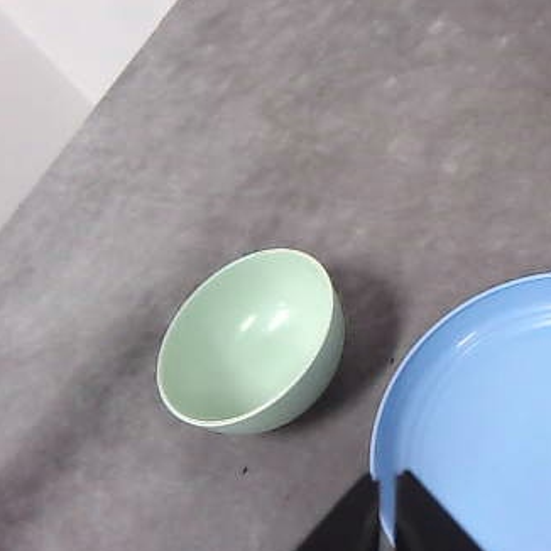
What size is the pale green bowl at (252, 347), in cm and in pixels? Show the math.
Physical span ~ 13.1 cm
Edges: (182, 418), (327, 273)
Span in pixels = sqrt((327 - 182)**2 + (418 - 273)**2) = 205 px
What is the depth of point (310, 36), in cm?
76.5
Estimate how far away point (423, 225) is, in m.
0.554
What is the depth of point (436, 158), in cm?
58.8
